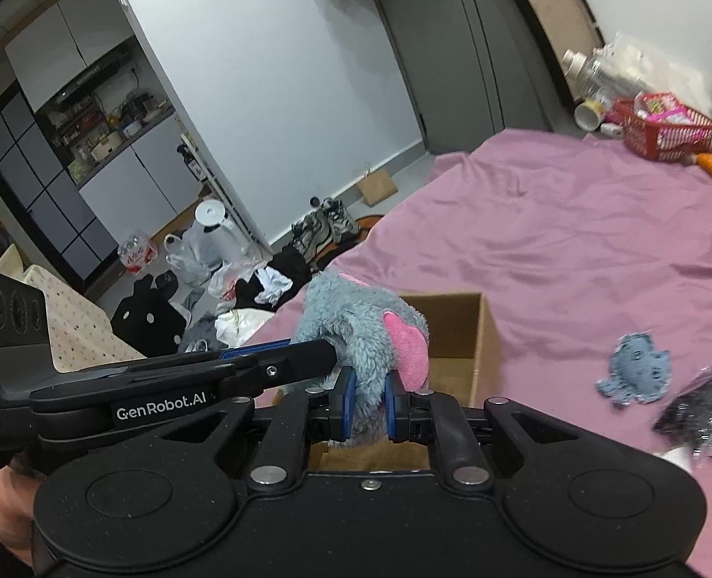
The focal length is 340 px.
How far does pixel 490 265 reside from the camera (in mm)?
378

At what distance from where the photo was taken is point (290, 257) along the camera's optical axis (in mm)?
1162

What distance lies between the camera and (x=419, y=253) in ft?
1.449

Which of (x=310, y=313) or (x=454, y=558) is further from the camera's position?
(x=310, y=313)

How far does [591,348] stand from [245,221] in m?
1.383

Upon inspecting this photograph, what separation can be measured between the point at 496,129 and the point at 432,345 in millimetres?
1231

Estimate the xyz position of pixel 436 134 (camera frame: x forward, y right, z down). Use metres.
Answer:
(1.526, 0.385, -0.754)

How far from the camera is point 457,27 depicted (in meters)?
0.964

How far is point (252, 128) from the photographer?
1.171 m

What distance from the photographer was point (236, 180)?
4.051 ft

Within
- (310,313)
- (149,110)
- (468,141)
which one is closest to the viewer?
(310,313)

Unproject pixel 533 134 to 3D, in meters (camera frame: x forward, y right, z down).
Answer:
(0.534, 0.326, -0.289)

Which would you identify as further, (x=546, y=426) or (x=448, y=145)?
(x=448, y=145)

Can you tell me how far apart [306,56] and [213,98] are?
0.403 m

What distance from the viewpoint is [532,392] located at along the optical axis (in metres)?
0.267

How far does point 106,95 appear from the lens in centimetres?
181.0

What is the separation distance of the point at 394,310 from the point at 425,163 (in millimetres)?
1582
